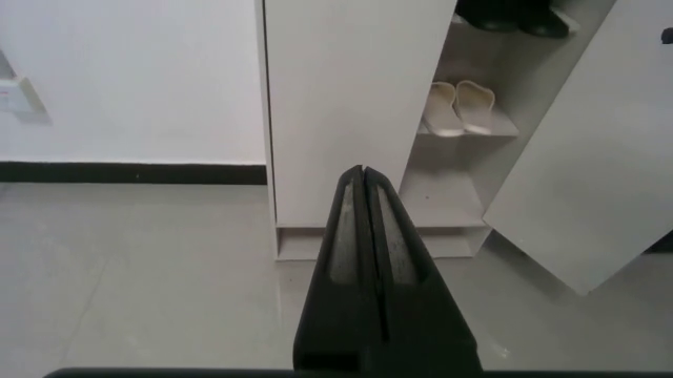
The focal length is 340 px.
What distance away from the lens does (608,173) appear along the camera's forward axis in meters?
0.60

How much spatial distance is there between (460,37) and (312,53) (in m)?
0.50

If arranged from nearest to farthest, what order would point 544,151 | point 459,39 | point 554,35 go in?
point 554,35 < point 544,151 < point 459,39

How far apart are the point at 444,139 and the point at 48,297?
43.32 inches

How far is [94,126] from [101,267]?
37.3cm

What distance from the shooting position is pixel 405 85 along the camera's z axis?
567mm

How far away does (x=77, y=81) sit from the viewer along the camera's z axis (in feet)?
2.70

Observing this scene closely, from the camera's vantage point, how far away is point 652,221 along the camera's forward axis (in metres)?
0.57

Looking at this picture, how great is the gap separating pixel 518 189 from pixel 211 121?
0.78 metres

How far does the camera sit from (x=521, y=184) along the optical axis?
752mm

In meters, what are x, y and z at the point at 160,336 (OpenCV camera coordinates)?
(-0.385, 0.320, 0.760)

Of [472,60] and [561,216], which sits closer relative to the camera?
[561,216]

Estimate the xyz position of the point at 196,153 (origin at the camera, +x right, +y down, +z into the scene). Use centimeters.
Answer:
(-40.2, -11.5, 100.3)

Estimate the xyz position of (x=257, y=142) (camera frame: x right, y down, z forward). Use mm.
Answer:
(-218, -145, 981)

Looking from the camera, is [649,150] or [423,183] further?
[423,183]

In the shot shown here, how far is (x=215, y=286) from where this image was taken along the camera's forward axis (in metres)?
0.85

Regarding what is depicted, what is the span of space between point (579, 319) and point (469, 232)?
350 millimetres

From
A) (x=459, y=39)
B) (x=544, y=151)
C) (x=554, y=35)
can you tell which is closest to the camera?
(x=554, y=35)

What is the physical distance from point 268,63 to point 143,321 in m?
0.65

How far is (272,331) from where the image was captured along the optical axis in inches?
31.20

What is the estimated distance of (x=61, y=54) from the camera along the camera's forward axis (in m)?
0.78

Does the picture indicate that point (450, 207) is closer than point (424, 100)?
No

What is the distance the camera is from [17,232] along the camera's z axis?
2.990ft
